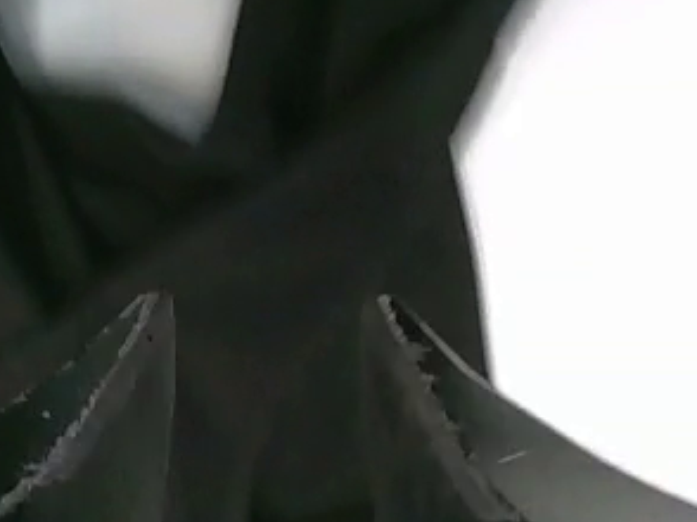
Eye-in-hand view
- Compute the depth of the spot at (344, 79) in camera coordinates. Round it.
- That's 23 cm.
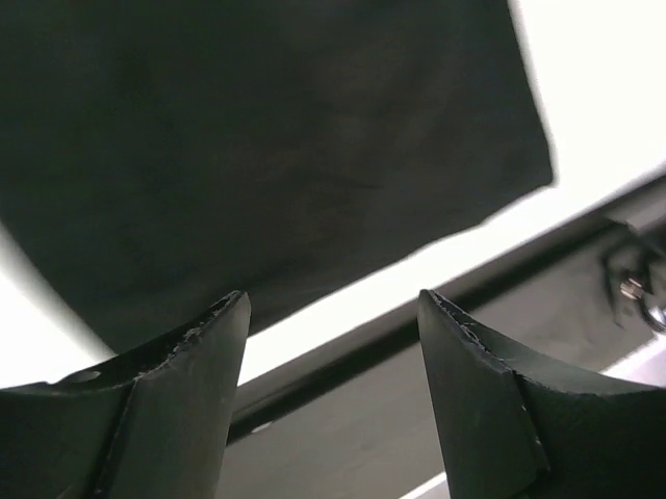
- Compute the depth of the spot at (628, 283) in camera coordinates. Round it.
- That's 30 cm.
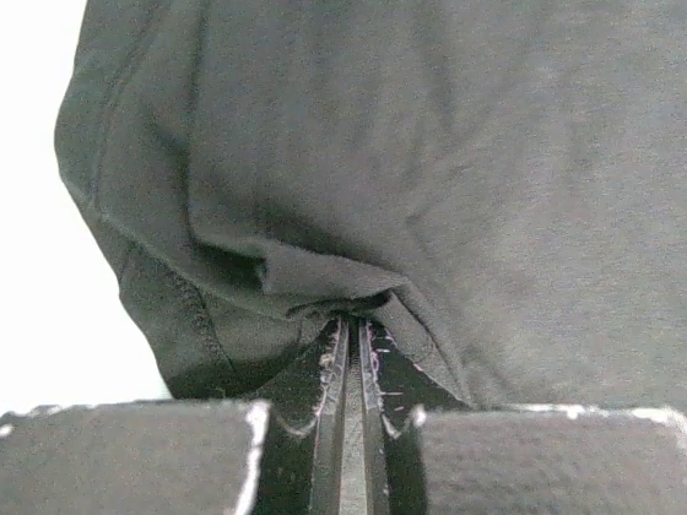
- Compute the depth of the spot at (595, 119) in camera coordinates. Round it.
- That's 14 cm.
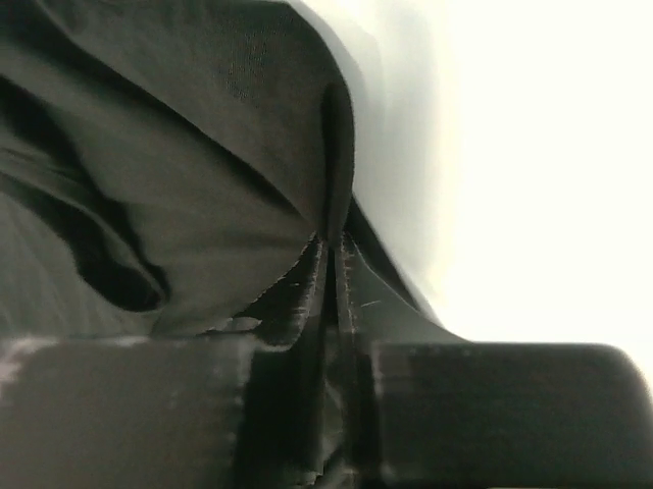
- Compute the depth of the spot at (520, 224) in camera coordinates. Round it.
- That's 12 cm.
